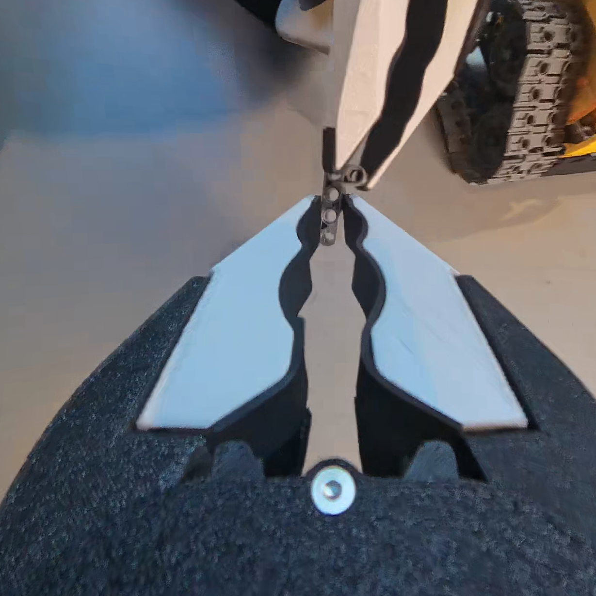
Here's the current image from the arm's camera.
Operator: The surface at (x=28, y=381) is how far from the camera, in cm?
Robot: Looks like 16.5 centimetres.
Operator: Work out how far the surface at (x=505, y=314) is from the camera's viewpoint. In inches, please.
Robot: About 3.2 inches from the camera.
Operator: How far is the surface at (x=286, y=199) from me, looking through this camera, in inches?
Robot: About 7.7 inches from the camera.
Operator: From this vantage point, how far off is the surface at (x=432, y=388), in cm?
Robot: Maybe 7.0 centimetres.
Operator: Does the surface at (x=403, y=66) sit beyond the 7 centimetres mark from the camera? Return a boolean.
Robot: True
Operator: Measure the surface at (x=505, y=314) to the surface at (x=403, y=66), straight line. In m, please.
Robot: About 0.110 metres apart.
